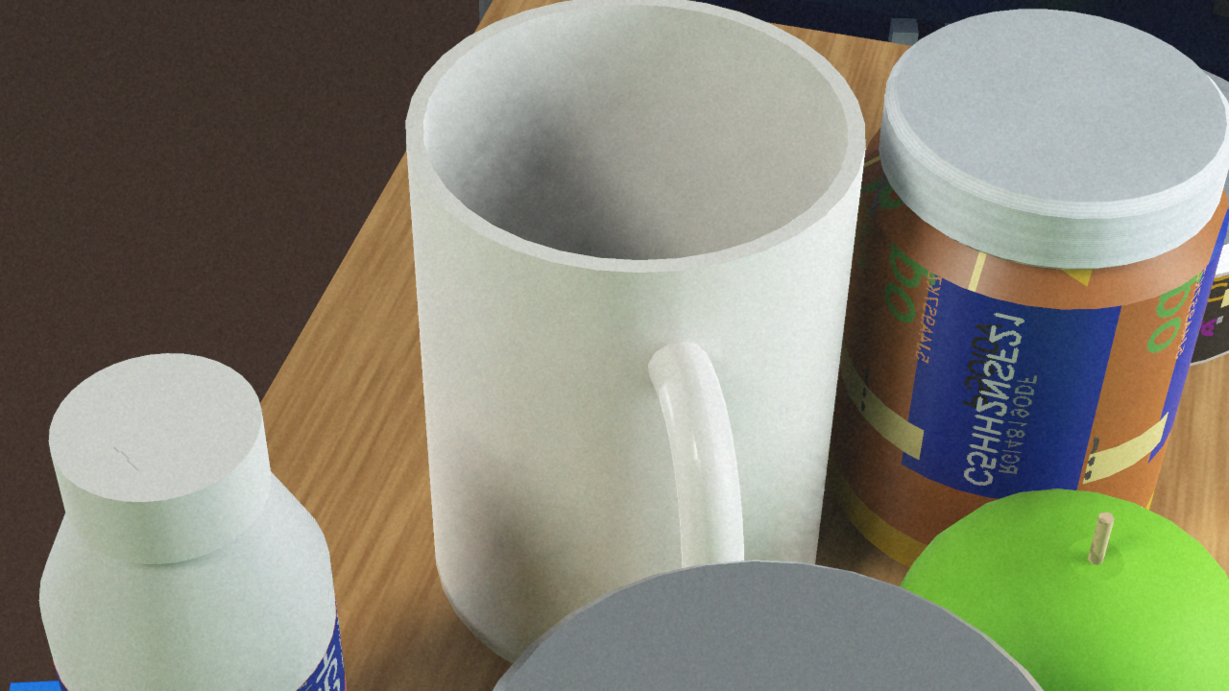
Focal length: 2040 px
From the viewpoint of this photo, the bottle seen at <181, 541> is 11.3 in away.
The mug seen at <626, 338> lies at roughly 12.9 in from the camera.
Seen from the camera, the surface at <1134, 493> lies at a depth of 15.6 in.
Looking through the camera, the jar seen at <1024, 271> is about 13.9 in away.
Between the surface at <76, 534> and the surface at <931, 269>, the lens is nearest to the surface at <76, 534>.
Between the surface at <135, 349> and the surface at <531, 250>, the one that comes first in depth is the surface at <531, 250>.
